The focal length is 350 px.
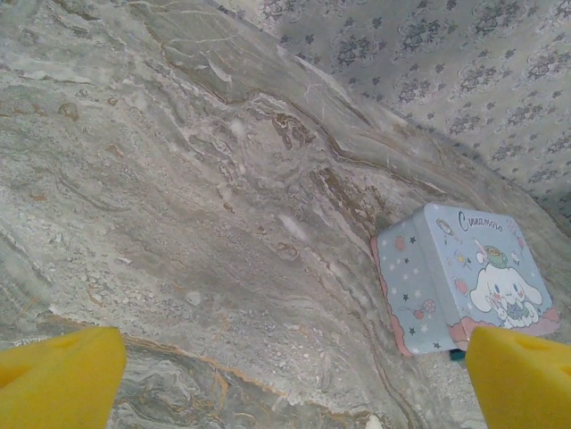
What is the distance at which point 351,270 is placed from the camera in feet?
1.111

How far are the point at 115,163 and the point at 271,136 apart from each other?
0.155m

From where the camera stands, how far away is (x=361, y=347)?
30.8cm

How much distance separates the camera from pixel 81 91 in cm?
26.5

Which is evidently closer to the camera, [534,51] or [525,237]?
[534,51]

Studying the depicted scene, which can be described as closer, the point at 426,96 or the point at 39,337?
the point at 39,337

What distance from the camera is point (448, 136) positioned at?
571mm

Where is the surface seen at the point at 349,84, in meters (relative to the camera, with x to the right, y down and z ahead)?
(0.090, -0.177, 0.475)

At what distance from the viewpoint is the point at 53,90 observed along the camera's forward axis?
0.253 meters

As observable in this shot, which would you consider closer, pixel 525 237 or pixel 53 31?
pixel 53 31

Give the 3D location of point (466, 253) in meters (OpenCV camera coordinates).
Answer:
(0.164, 0.035, 0.312)

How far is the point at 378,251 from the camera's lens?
35.6 centimetres

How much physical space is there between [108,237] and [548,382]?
9.34 inches

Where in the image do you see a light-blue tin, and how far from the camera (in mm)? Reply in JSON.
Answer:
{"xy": [455, 268], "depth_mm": 294}

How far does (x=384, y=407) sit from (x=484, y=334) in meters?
0.252

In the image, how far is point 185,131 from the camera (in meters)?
0.301

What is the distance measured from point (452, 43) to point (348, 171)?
0.739ft

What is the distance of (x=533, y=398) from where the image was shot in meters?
0.068
